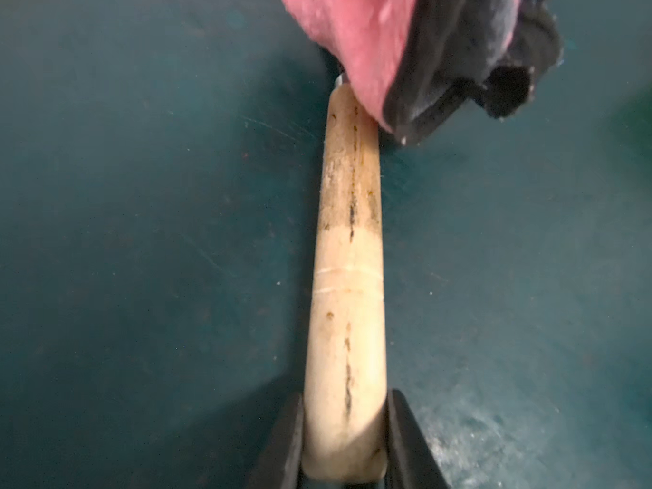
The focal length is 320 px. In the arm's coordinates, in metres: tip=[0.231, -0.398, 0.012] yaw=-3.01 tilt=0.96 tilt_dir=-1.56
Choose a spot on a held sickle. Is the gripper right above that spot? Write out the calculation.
Held sickle: pixel (348, 305)
Spot straight below the gripper: (343, 417)
Error right in the picture ≈ -0.003 m
Error up in the picture ≈ 0.026 m
Picture right, in the arm's axes = (cos(yaw), sin(yaw)) = (cos(-3.01), sin(-3.01)) = (-0.991, -0.131)
Picture up, in the arm's axes = (-sin(yaw), cos(yaw)) = (0.131, -0.991)
Move = error right × picture right + error up × picture up = -0.003 × (-0.991, -0.131) + 0.026 × (0.131, -0.991) = (0.006, -0.025) m
Target = tip + move = (0.231, -0.398) + (0.006, -0.025) = (0.237, -0.423) m
Distance to move = √(0.006² + (-0.025)²) = 0.026 m
Lined up (within 0.02 m)? 0.026 ≥ 0.02, so no
